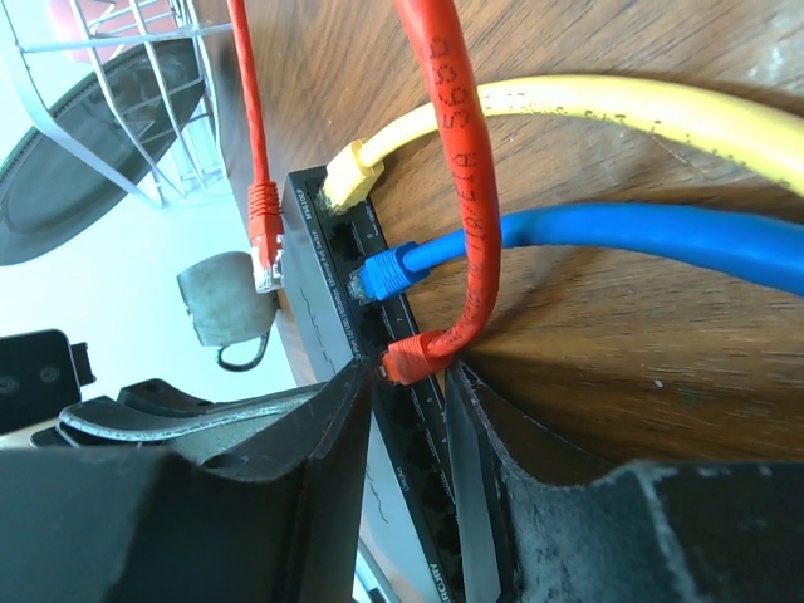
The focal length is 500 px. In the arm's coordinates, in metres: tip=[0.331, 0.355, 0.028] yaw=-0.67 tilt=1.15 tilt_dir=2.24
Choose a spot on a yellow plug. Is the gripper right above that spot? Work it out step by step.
Yellow plug: at (349, 181)
Spot straight below the gripper: (407, 368)
Error right in the image ≈ -0.034 m
Error up in the image ≈ 0.047 m
Image right, in the arm's axes = (cos(yaw), sin(yaw)) = (cos(-0.67), sin(-0.67)) = (0.784, -0.621)
Image up, in the arm's axes = (-sin(yaw), cos(yaw)) = (0.621, 0.784)
Move = error right · image right + error up · image up = -0.034 · (0.784, -0.621) + 0.047 · (0.621, 0.784) = (0.003, 0.058) m
Target = tip + move = (0.331, 0.355) + (0.003, 0.058) = (0.334, 0.413) m
Length of the move = √(0.003² + 0.058²) = 0.058 m
Lined up (within 0.02 m)? 0.058 ≥ 0.02, so no
